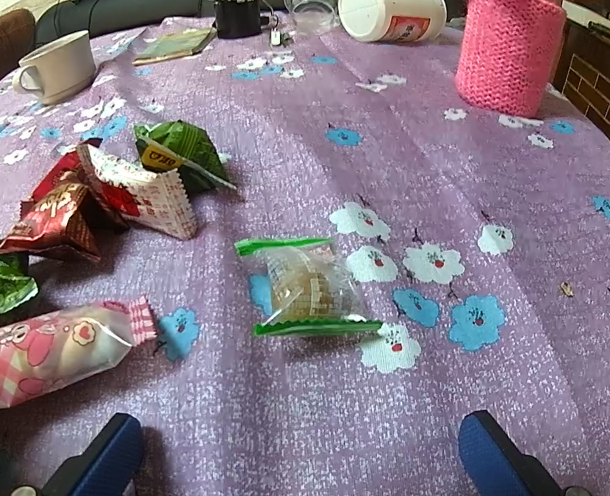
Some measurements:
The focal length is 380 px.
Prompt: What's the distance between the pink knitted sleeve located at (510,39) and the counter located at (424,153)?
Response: 13.0 centimeters

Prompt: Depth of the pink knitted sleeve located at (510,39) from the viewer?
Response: 21.5 centimeters

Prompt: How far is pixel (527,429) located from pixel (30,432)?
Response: 17.7 centimeters

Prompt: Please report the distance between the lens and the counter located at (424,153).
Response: 21.0 centimeters

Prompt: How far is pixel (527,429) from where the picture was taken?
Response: 9.8 centimeters

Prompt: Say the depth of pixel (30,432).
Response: 9.7 centimeters

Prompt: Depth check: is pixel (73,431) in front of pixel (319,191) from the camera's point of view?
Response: yep

